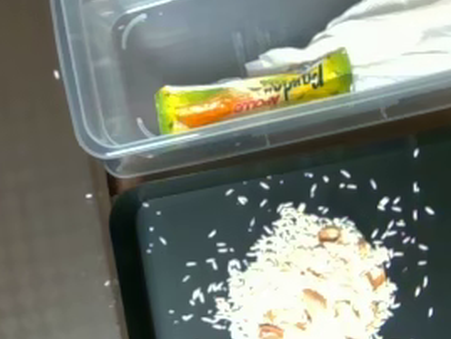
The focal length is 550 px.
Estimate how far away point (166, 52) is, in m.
0.409
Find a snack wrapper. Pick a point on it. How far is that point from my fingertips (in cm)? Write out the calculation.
Where the fingertips would meet: at (183, 338), depth ≈ 9.5 cm
Snack wrapper: at (191, 106), depth ≈ 37.2 cm
Forward = object depth - fingertip depth = 37.2 - 9.5 = 27.7 cm
Right of the fingertips ≈ 0.5 cm
Down from the fingertips ≈ -5.7 cm
Distance = sqrt(forward^2 + right^2 + down^2) = sqrt(27.7^2 + 0.5^2 + (-5.7)^2) = 28.3 cm
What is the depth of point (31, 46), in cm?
42.4
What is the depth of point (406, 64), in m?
0.366
